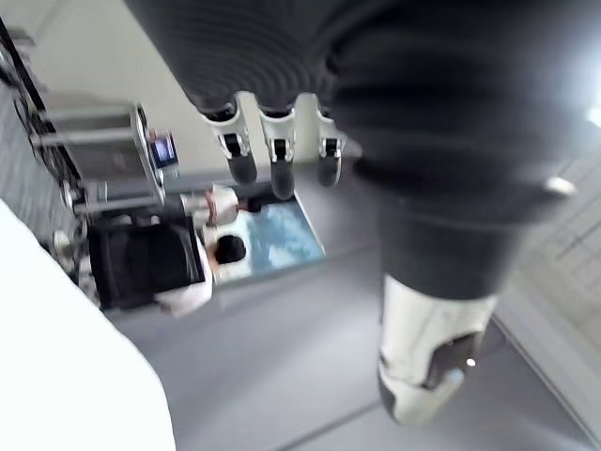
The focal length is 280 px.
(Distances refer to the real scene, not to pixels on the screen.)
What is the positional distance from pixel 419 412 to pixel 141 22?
0.147 metres

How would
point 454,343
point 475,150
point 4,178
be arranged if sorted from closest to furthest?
1. point 475,150
2. point 454,343
3. point 4,178

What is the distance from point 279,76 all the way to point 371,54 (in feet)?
0.090

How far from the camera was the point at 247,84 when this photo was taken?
7.8cm

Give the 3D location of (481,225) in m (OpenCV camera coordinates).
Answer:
(0.037, -0.002, 0.062)

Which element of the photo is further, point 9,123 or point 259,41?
point 9,123

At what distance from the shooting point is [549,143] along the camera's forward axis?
5.2 centimetres

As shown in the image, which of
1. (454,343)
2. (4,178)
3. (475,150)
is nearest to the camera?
(475,150)

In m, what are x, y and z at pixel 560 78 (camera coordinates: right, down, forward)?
(0.042, -0.026, 0.047)

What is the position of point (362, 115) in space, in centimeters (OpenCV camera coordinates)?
(1.2, -2.6, 6.1)

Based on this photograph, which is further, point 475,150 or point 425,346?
point 425,346

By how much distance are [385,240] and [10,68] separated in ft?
6.234

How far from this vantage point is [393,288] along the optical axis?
80 millimetres

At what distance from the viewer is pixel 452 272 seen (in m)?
0.069

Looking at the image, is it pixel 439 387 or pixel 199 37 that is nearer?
pixel 199 37

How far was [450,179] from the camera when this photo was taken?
0.060m

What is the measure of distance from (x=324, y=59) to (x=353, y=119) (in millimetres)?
14

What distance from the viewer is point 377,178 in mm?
67

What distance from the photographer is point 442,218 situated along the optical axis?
0.208 feet

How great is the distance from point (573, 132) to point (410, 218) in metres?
0.032

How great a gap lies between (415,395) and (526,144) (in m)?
0.088

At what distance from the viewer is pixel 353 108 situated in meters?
0.061

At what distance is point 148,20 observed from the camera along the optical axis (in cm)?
6.4
